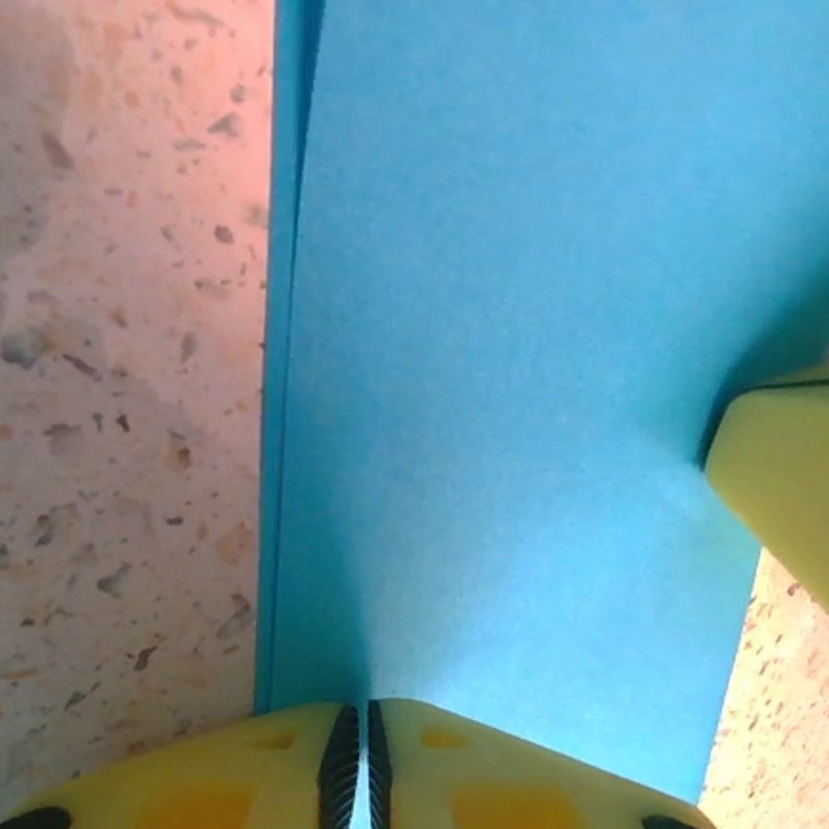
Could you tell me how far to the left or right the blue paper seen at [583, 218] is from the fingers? right 26mm
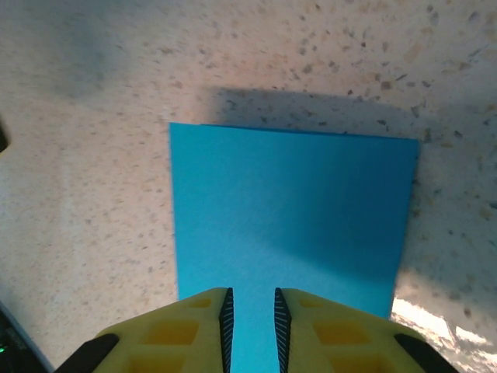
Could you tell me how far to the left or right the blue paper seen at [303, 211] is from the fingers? right 18mm
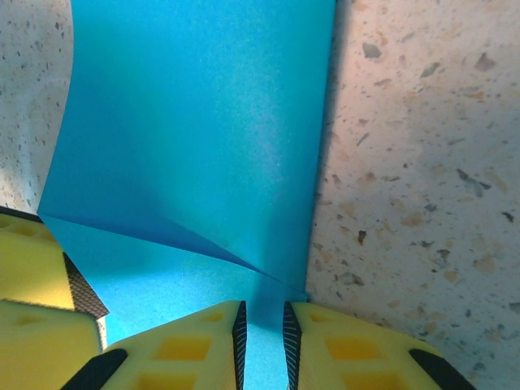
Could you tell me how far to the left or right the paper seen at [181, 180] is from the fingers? left 27mm
